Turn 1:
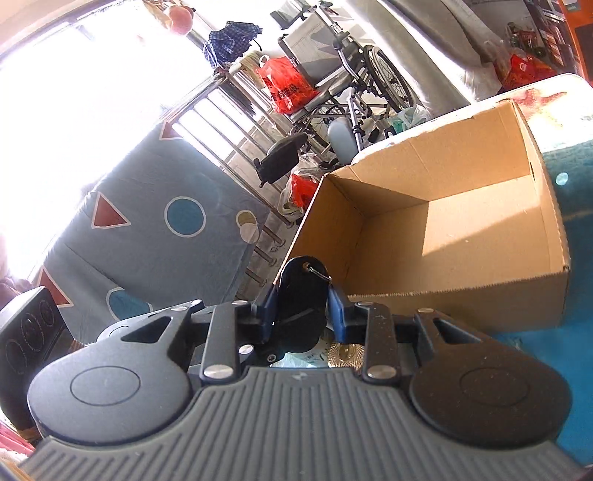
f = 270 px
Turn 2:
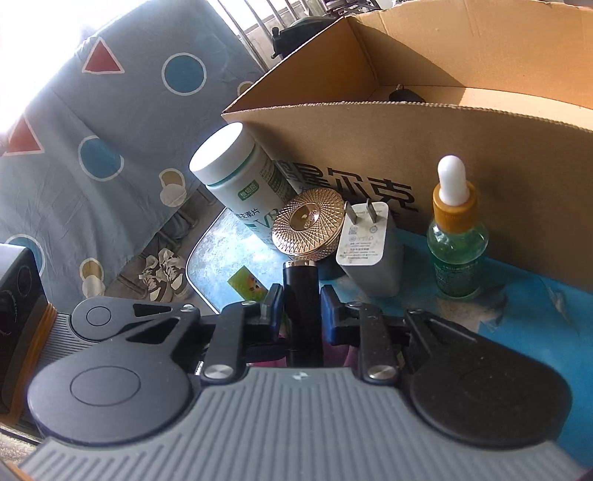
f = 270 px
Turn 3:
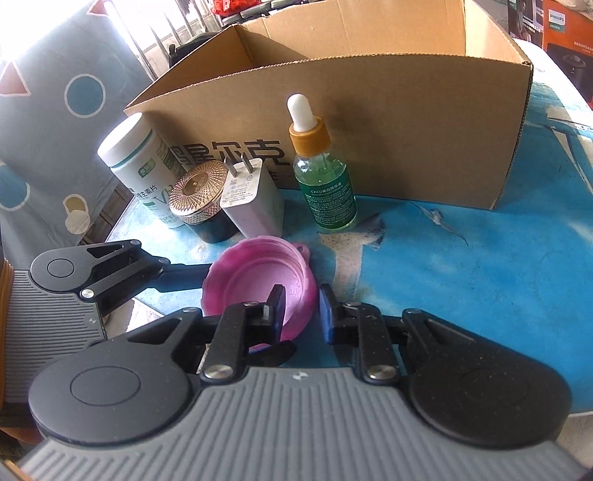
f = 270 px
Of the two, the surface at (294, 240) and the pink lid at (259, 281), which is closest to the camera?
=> pink lid at (259, 281)
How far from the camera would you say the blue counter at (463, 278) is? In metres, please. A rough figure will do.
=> 0.15
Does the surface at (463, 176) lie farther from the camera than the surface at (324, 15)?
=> Nope.
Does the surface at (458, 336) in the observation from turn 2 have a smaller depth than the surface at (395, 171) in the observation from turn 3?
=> Yep.
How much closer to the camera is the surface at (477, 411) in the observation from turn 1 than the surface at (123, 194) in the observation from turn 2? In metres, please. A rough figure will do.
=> 0.98
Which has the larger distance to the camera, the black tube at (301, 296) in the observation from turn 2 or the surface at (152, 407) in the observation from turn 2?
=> black tube at (301, 296) in the observation from turn 2
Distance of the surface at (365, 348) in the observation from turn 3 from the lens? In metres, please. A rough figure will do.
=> 0.07
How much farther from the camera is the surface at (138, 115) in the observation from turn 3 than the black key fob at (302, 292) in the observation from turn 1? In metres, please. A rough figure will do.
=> 0.06
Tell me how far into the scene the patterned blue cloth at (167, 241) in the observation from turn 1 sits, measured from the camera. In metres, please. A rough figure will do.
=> 1.25
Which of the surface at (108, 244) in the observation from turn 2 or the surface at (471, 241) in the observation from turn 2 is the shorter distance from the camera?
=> surface at (471, 241) in the observation from turn 2
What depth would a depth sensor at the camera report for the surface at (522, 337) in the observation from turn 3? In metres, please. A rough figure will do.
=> 0.11
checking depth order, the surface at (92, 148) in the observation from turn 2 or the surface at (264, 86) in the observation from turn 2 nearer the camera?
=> surface at (264, 86) in the observation from turn 2
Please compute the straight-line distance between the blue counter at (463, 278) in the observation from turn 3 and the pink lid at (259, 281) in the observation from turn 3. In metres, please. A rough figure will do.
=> 0.13
